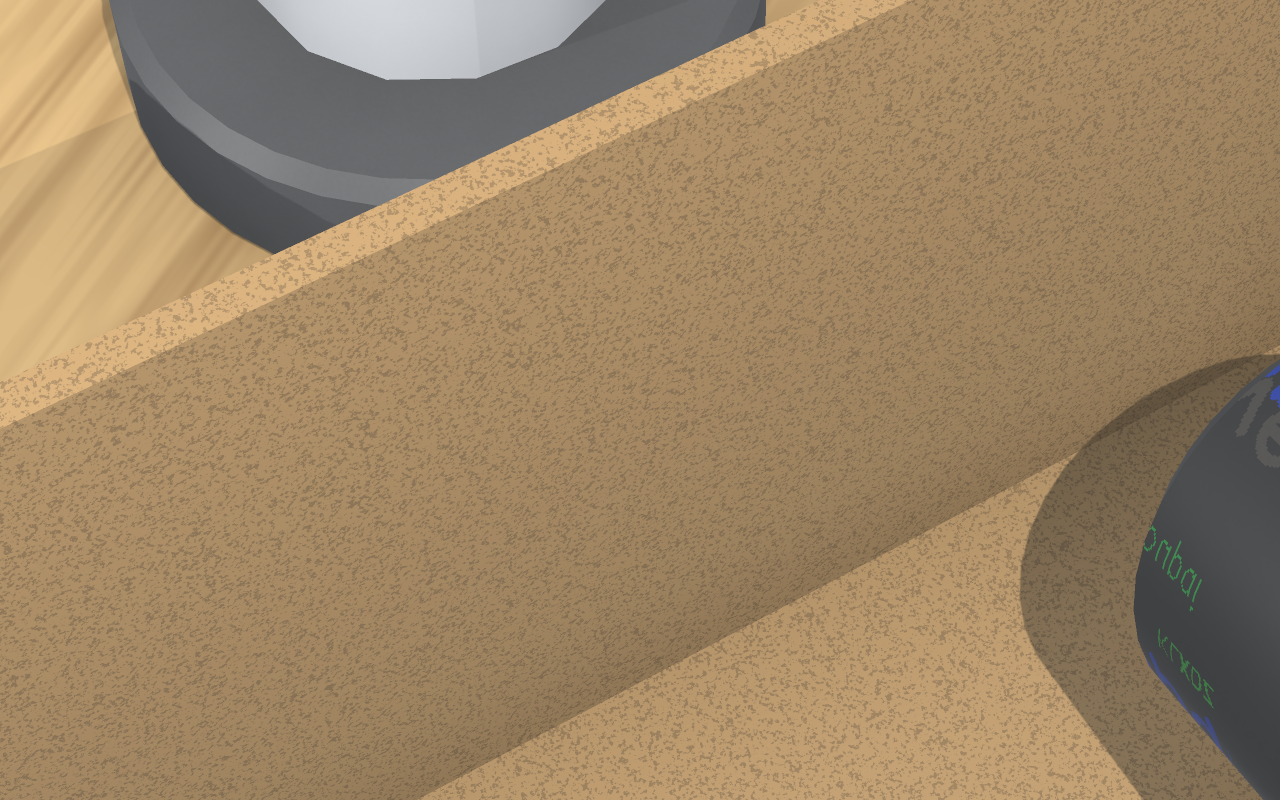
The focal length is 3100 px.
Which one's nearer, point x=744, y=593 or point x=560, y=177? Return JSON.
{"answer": "point x=560, y=177"}

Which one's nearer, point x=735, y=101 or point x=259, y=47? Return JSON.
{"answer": "point x=735, y=101"}

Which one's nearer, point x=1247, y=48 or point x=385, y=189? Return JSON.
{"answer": "point x=1247, y=48"}

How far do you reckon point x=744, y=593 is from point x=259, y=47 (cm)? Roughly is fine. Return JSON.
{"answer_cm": 15}

